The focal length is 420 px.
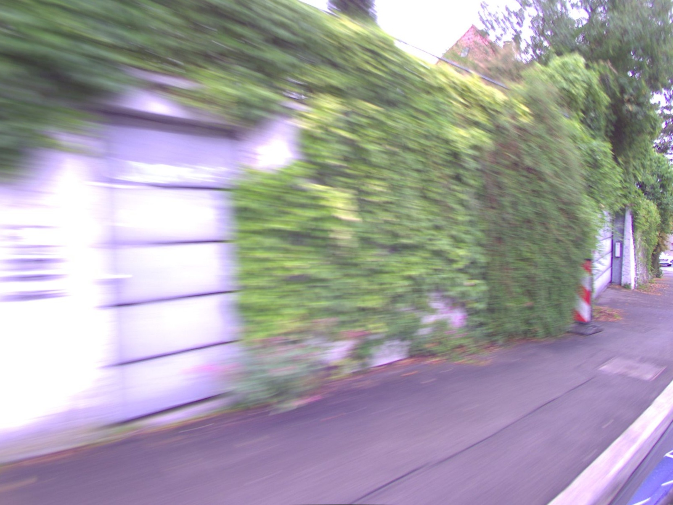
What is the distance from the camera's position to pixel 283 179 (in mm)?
3704

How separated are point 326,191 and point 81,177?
1923 millimetres

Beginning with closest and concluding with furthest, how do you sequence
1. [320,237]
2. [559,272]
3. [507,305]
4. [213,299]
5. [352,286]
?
[213,299] < [320,237] < [352,286] < [507,305] < [559,272]

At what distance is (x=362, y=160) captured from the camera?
4.24m

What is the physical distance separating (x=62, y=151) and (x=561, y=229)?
599 cm

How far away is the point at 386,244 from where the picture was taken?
185 inches

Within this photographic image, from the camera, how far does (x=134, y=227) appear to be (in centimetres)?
312

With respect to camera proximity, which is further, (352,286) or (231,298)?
(352,286)

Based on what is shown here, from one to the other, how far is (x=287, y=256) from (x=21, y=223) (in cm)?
192

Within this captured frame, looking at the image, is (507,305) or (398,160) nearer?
(398,160)

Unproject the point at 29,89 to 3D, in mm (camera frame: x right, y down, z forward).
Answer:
(-1948, -997, 2672)

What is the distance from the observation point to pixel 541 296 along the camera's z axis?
6030mm

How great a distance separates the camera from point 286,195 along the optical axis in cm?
376

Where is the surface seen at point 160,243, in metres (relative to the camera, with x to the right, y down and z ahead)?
(-1.35, -0.07, 3.25)

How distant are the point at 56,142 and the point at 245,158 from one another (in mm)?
1379

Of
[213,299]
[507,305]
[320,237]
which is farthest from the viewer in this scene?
[507,305]

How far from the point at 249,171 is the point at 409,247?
2.09m

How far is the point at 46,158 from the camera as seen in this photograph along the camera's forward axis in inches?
108

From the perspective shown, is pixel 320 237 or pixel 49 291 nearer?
pixel 49 291

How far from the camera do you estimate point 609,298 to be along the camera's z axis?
1074 cm

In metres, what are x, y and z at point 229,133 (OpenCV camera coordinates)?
(-0.94, -1.01, 3.70)

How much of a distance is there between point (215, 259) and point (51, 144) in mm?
1363

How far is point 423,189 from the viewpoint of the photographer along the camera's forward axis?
4.94 meters
